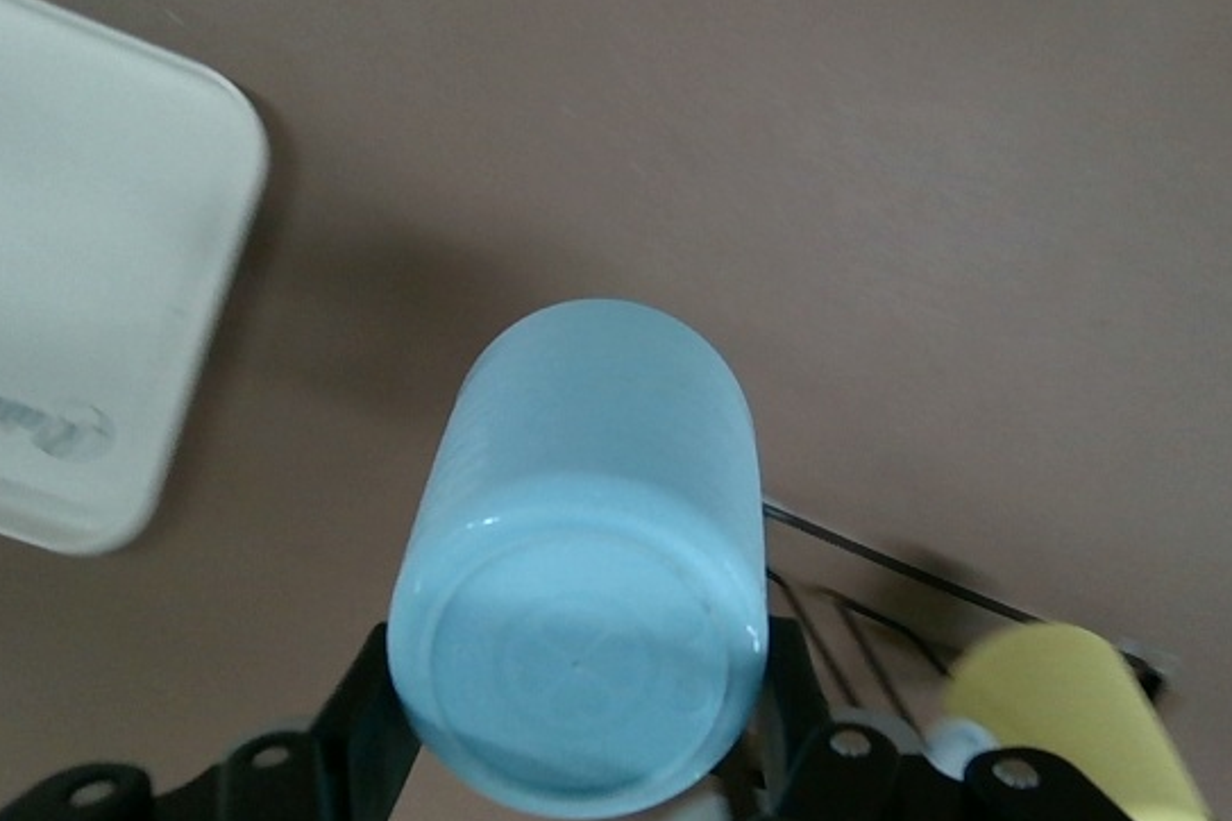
Question: For a two-finger grasp, how wide is the light blue cup?
Answer: 0.057 meters

Question: What is the real-world size of the light blue cup at its longest?
Answer: 0.101 meters

